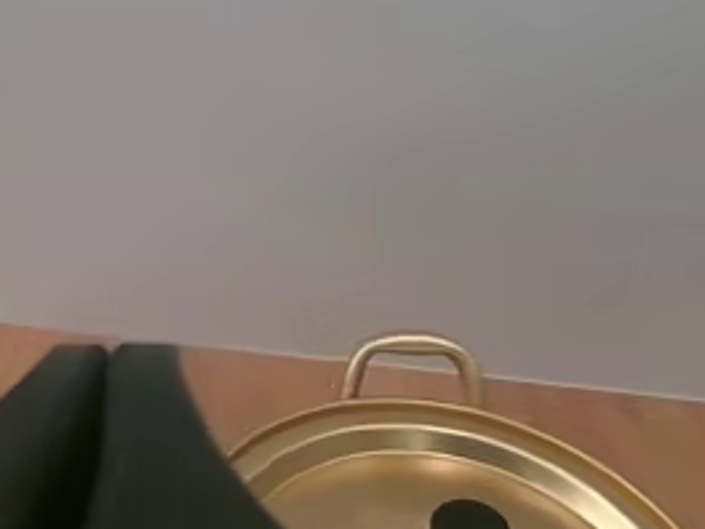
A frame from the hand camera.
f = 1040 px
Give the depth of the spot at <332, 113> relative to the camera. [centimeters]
45.8 cm
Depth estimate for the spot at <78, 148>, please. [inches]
18.3 in
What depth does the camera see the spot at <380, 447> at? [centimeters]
38.4 cm
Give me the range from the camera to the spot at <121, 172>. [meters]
0.472 m
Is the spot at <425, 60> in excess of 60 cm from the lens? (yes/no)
No
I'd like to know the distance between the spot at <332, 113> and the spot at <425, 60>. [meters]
0.047 m
